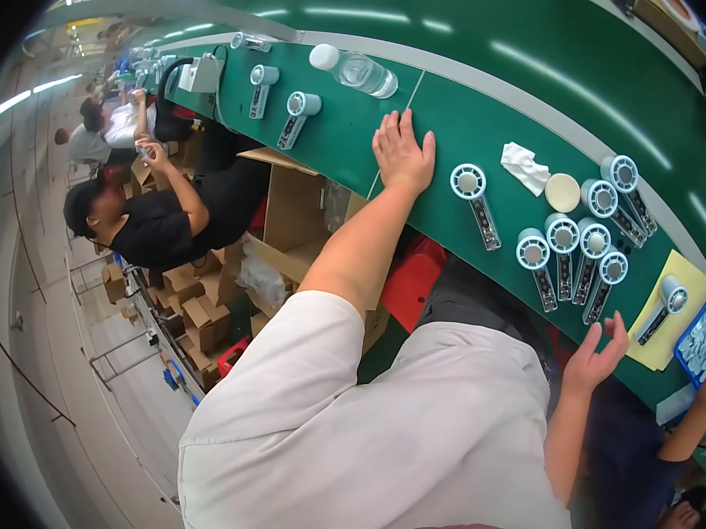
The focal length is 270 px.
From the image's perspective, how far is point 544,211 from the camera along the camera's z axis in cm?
37.7

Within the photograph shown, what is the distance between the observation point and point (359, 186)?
576 millimetres

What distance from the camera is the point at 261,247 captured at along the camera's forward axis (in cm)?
95.7

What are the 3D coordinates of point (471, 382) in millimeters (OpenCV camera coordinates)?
(124, 125, 248)

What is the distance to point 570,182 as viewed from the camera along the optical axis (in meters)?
0.32

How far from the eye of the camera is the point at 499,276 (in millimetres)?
459

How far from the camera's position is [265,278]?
63.32 inches

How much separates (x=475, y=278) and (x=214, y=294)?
1.87 metres

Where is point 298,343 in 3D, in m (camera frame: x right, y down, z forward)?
(-0.049, 0.070, 0.231)

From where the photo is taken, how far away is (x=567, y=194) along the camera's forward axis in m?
0.33

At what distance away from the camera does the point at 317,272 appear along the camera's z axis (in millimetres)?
320

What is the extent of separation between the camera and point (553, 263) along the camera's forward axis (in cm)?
36.0

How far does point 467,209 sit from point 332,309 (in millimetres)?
325

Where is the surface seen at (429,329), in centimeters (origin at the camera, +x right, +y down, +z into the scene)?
(15.2, 12.9, 51.4)

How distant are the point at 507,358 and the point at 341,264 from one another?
1.058 feet
